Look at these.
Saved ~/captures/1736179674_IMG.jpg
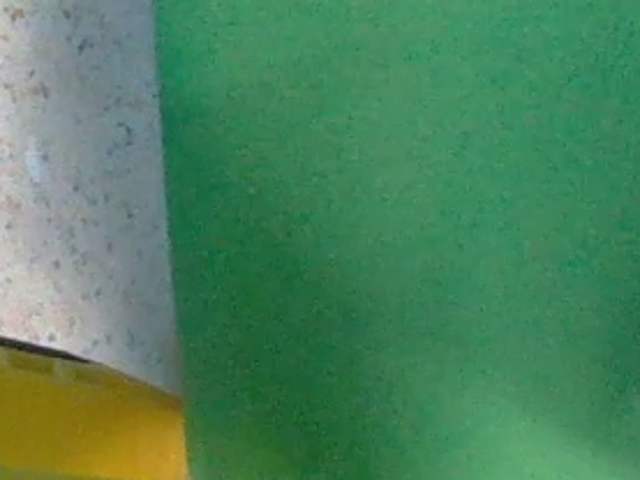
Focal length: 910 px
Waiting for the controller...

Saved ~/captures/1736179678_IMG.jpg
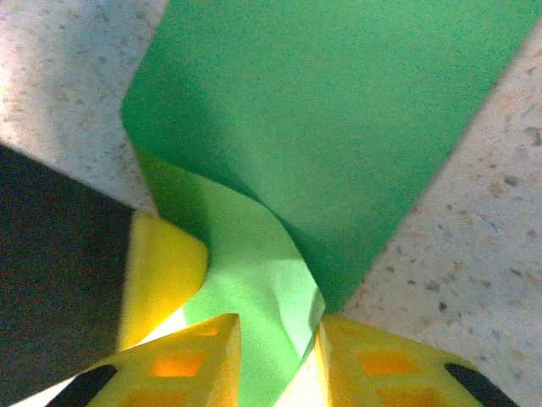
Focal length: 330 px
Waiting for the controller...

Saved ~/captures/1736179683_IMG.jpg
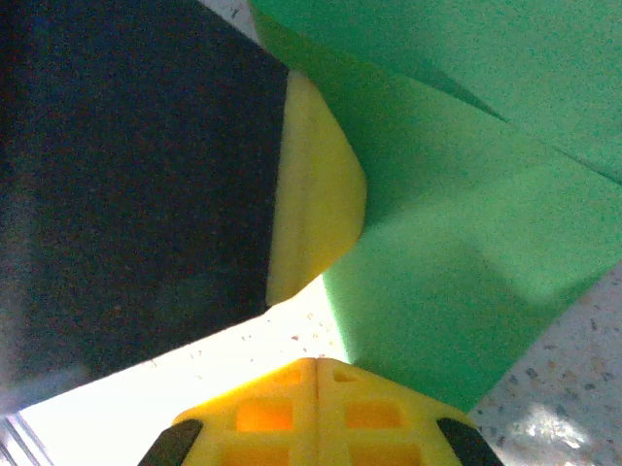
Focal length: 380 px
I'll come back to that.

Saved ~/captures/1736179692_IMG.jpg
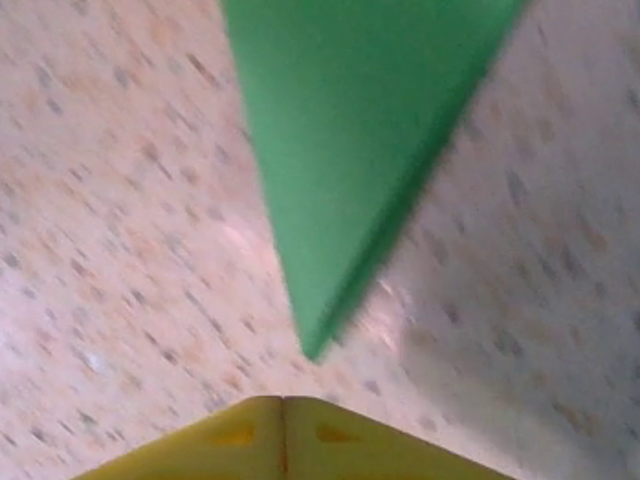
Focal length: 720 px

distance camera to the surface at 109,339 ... 14.4 cm
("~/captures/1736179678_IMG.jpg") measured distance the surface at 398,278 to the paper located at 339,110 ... 4.9 cm
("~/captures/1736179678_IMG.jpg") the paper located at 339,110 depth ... 9.1 cm
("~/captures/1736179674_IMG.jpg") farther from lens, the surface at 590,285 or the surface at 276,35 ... The surface at 276,35
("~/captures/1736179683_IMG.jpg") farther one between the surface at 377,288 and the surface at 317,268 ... The surface at 377,288
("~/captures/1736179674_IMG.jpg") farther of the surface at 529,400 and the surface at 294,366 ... The surface at 294,366
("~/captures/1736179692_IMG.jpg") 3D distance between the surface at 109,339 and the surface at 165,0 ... 6.8 cm
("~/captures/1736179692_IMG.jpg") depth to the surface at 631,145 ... 9.1 cm
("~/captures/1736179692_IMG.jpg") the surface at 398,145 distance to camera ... 10.4 cm
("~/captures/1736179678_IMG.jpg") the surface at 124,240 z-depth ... 7.8 cm
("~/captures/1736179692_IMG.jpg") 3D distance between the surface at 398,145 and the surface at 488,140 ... 1.3 cm
